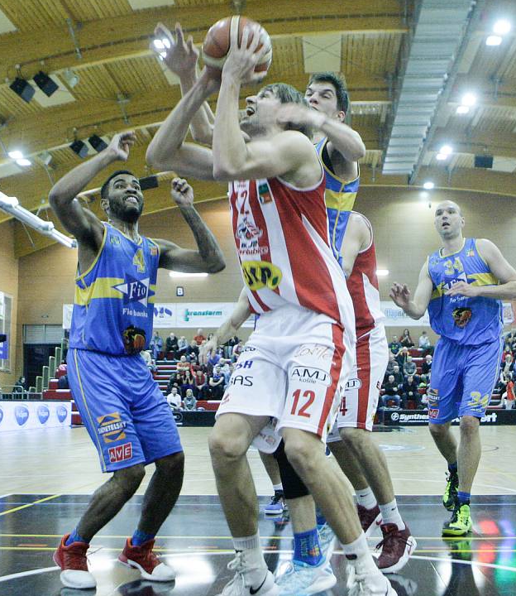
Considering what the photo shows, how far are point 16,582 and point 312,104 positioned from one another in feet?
10.2

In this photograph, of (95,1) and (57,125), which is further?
(57,125)

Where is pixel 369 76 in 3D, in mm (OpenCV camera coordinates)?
(3371, -6705, 20405)

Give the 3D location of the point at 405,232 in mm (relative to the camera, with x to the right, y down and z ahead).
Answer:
(6529, -2908, 29803)

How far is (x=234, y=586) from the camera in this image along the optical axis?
3.07 m

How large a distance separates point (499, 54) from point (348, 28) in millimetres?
5029

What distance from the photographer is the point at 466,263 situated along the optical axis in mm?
5397

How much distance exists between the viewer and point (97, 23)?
16685 millimetres

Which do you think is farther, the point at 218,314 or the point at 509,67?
the point at 218,314

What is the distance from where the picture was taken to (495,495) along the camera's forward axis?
634cm

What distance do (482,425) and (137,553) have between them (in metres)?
18.4

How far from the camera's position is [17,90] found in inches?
675

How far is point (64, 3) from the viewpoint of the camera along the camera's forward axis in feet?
51.7

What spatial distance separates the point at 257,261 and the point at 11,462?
8206mm

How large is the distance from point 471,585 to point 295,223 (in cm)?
205

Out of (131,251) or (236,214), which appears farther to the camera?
(131,251)

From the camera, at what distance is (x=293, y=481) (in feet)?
10.9

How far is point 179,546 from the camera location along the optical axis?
4346 mm

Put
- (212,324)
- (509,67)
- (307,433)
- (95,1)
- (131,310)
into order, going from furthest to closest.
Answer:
(212,324), (509,67), (95,1), (131,310), (307,433)

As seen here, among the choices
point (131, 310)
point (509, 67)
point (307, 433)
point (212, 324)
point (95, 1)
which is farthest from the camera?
point (212, 324)

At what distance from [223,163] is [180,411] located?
17.9 meters

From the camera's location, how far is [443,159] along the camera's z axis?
27.4m

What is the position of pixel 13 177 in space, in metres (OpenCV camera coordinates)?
(-9.06, -4.46, 24.90)
